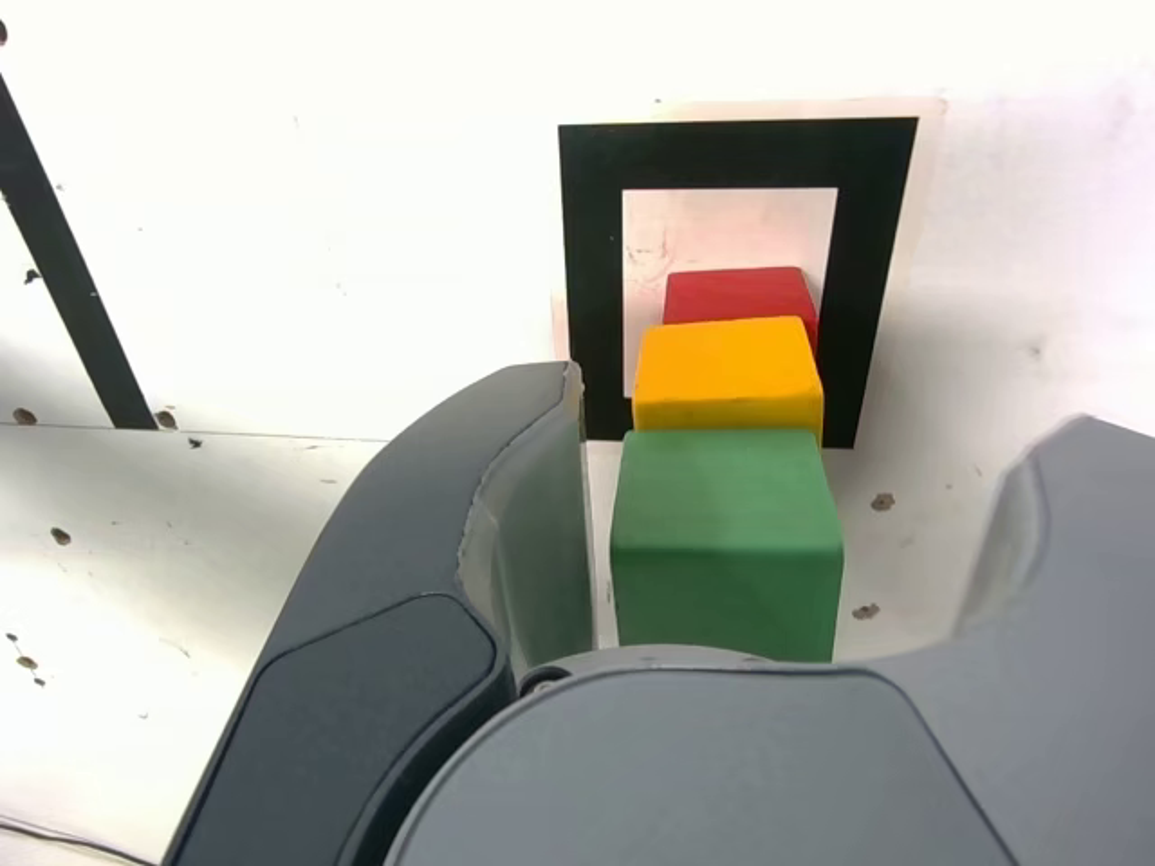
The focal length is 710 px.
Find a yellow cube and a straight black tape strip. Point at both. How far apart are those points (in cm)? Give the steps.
Yellow cube: at (728, 368), depth ≈ 15.1 cm
Straight black tape strip: at (64, 271), depth ≈ 24.8 cm
Difference in the image plane ≈ 21.8 cm
Depth difference = 24.8 - 15.1 = 9.7 cm
Distance = √(difference in the image plane² + depth difference²) = √(21.8² + 9.7²) = 23.9 cm
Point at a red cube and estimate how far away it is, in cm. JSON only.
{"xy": [737, 293], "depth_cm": 20.0}
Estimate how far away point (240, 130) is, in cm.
21.2
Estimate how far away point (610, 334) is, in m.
0.23
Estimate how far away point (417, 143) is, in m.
0.21
